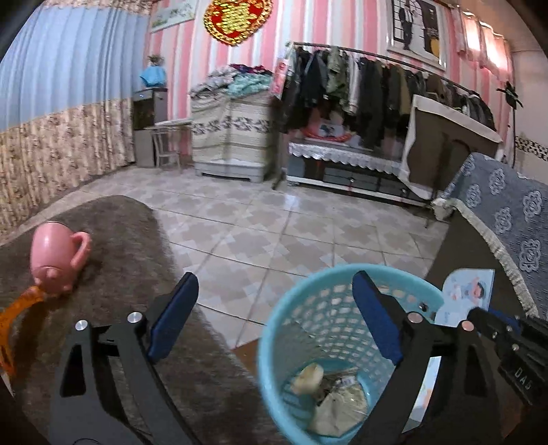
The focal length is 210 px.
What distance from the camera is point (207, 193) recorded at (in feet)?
5.425

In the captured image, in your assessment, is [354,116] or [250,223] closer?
[250,223]

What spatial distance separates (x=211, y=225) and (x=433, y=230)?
169.6cm

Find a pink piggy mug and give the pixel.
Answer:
[54, 256]

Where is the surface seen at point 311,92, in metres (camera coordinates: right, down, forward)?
(0.287, -0.961, 1.397)

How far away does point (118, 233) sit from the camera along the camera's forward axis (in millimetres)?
253

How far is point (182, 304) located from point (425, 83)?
206.3 cm

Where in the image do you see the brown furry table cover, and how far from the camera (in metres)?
(137, 273), 0.200 metres

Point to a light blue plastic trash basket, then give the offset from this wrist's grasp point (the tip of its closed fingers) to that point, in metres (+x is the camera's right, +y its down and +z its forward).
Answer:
(274, 328), offset (0.001, 0.062, 0.037)

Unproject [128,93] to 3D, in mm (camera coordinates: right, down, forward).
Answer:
(-1865, -1609, 1883)

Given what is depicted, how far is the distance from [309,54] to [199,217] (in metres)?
1.525

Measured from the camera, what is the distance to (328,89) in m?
1.399

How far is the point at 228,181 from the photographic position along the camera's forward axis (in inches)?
75.28

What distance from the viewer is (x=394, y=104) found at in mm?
1263

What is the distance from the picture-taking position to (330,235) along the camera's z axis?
4.070 ft

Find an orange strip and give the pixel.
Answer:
(20, 308)

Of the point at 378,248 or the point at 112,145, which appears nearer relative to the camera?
the point at 378,248

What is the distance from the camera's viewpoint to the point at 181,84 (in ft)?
6.653

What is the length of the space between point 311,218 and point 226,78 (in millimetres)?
1438

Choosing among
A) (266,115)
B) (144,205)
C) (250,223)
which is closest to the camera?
(144,205)

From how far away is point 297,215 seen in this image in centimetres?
142.7
